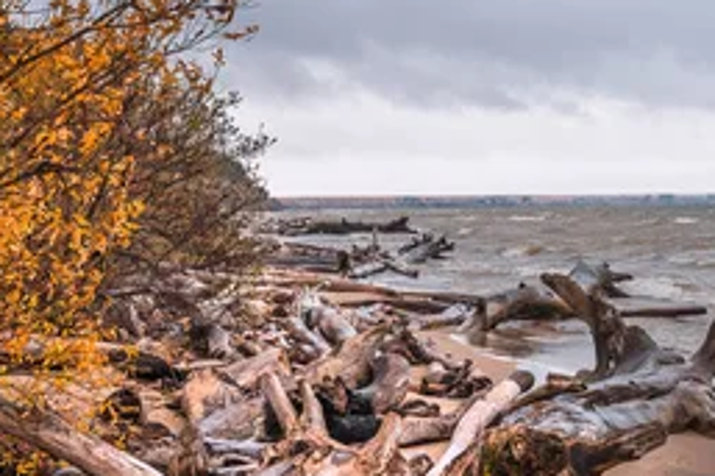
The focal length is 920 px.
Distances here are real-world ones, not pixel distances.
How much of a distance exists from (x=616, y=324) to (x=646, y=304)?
11311mm

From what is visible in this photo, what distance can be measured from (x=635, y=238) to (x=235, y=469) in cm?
5203

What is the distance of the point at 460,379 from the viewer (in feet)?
35.4

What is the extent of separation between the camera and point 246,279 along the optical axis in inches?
506

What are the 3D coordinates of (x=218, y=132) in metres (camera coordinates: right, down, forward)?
(-1.87, -1.44, 13.19)

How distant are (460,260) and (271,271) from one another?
18091 millimetres

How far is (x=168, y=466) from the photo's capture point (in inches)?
238

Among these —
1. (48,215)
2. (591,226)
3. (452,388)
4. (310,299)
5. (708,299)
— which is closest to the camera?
(48,215)

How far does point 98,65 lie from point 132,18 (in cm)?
40

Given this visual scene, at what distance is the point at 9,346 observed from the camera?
4643mm

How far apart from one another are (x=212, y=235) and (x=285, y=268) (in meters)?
13.7

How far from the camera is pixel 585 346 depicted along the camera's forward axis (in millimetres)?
15902

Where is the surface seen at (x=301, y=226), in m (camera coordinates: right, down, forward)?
(-3.16, -0.60, 56.21)

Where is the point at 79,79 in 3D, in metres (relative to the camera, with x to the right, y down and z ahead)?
(-1.22, -0.70, 4.35)

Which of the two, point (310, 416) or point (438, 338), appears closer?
point (310, 416)

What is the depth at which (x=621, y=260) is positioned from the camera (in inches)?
1529

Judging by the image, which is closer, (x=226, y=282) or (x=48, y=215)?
(x=48, y=215)

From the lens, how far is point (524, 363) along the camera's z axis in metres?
14.0

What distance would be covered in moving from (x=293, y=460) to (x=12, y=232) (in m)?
2.00

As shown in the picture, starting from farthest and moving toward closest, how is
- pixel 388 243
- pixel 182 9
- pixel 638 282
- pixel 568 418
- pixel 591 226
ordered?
1. pixel 591 226
2. pixel 388 243
3. pixel 638 282
4. pixel 568 418
5. pixel 182 9

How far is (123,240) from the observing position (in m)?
5.41

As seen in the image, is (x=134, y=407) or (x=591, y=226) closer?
(x=134, y=407)

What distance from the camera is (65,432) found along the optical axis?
5.14m
